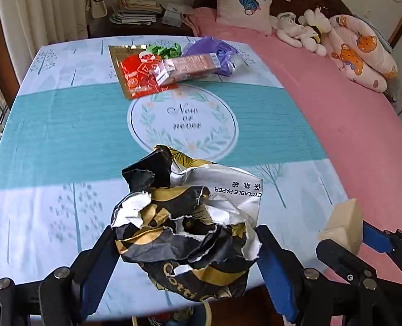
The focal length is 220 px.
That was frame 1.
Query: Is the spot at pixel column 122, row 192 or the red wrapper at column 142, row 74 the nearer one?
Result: Of the spot at pixel column 122, row 192 and the red wrapper at column 142, row 74, nearest the camera position is the spot at pixel column 122, row 192.
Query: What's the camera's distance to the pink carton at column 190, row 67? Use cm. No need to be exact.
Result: In camera coordinates, the pink carton at column 190, row 67 has a depth of 41cm.
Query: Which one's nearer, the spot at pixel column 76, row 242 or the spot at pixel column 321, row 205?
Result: Of the spot at pixel column 76, row 242 and the spot at pixel column 321, row 205, the lower depth value goes to the spot at pixel column 76, row 242.
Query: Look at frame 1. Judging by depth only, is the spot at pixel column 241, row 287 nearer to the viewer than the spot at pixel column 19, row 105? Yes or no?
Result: Yes
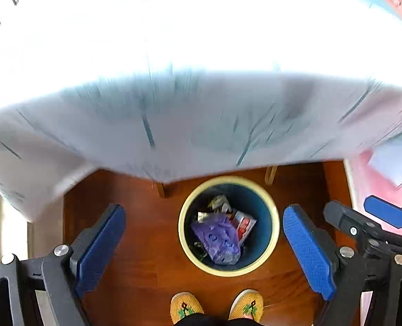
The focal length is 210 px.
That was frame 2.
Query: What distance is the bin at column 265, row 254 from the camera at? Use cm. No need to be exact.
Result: The bin at column 265, row 254 is at a depth of 46cm.
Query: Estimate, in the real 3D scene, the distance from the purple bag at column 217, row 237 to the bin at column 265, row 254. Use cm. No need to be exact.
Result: The actual distance between the purple bag at column 217, row 237 and the bin at column 265, row 254 is close to 14cm.
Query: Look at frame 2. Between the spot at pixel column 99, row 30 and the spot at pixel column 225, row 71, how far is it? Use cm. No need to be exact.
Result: A straight line from the spot at pixel column 225, row 71 to the spot at pixel column 99, row 30 would be 9cm long.
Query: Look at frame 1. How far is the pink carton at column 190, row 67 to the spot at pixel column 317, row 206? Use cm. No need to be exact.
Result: Measured in 3D, the distance from the pink carton at column 190, row 67 to the spot at pixel column 317, row 206 is 36cm.
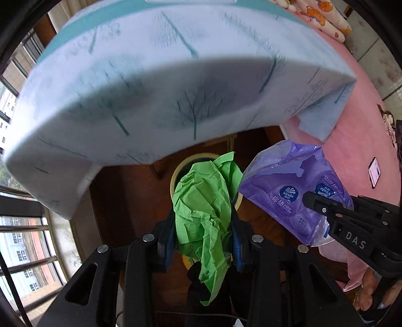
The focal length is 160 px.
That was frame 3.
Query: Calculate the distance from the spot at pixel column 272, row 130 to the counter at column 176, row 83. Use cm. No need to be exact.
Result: Measured point to point, the spot at pixel column 272, row 130 and the counter at column 176, row 83 are 61cm apart.
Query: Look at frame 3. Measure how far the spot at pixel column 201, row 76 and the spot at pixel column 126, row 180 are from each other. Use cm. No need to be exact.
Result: The spot at pixel column 201, row 76 and the spot at pixel column 126, row 180 are 71cm apart.
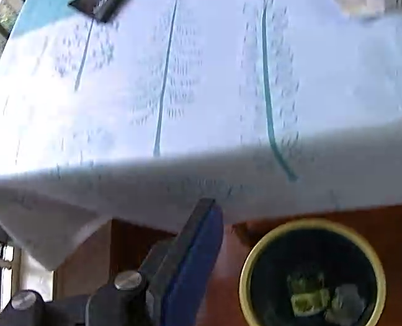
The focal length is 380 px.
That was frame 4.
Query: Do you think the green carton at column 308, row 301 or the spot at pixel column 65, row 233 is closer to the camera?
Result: Weighing the green carton at column 308, row 301 against the spot at pixel column 65, row 233 for camera distance, the nearer is the spot at pixel column 65, row 233.
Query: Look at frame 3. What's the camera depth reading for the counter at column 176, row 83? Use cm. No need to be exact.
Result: The camera is separated from the counter at column 176, row 83 by 11cm.
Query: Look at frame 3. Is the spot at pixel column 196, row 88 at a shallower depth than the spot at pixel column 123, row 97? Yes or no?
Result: No
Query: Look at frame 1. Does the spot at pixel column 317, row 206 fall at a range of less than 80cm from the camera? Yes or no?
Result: Yes
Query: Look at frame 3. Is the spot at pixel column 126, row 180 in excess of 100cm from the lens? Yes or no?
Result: No
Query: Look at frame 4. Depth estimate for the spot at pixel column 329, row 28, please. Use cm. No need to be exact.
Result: From where the picture was taken, the spot at pixel column 329, row 28 is about 26cm away.
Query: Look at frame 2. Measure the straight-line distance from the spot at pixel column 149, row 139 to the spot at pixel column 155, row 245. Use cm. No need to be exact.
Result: The direct distance between the spot at pixel column 149, row 139 and the spot at pixel column 155, row 245 works out to 62cm.
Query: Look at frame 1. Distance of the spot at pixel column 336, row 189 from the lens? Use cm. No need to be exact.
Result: The spot at pixel column 336, row 189 is at a depth of 39cm.
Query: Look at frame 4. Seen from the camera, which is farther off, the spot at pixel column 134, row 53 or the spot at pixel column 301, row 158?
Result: Of the spot at pixel column 134, row 53 and the spot at pixel column 301, row 158, the one farther from the camera is the spot at pixel column 134, row 53.
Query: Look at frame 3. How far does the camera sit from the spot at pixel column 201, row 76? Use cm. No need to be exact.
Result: The spot at pixel column 201, row 76 appears at a camera distance of 11cm.
